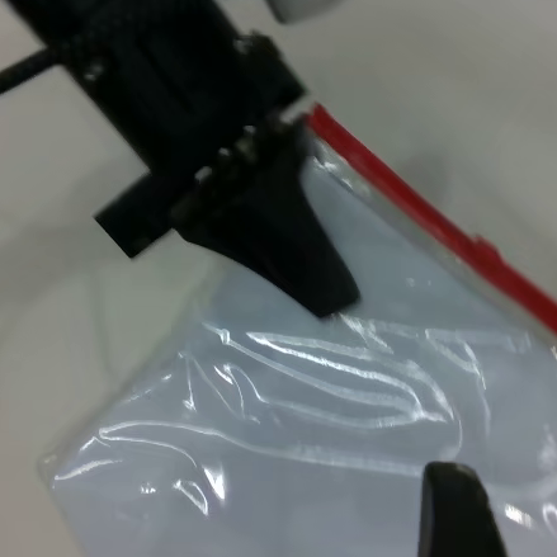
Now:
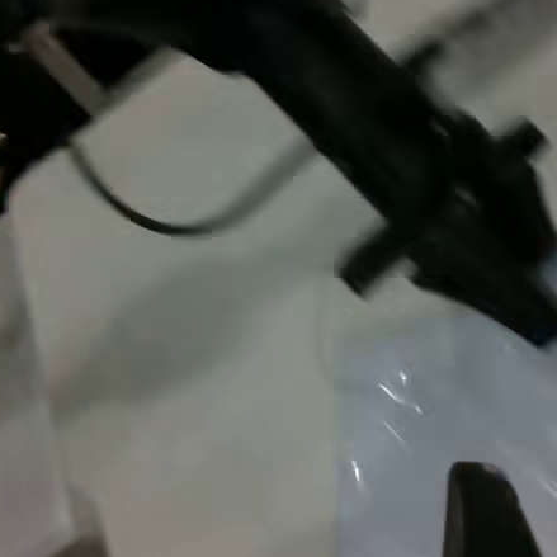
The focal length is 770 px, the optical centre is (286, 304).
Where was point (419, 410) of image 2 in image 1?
[245, 431]
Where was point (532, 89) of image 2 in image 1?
[344, 48]
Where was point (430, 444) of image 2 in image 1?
[263, 474]
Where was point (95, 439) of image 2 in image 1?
out of view
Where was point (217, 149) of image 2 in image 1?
out of view
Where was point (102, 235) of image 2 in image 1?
out of view
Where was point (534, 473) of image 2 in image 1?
[397, 498]
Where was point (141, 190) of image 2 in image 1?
out of view
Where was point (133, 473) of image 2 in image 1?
out of view
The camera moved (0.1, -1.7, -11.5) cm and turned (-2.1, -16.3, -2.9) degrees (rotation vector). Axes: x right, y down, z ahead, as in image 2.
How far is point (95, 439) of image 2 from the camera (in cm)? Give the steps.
Match in image 1: out of view, so can't triangulate
Depth ≈ 60.5 cm
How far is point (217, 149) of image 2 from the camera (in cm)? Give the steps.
Match in image 1: out of view, so can't triangulate
Depth ≈ 70.6 cm
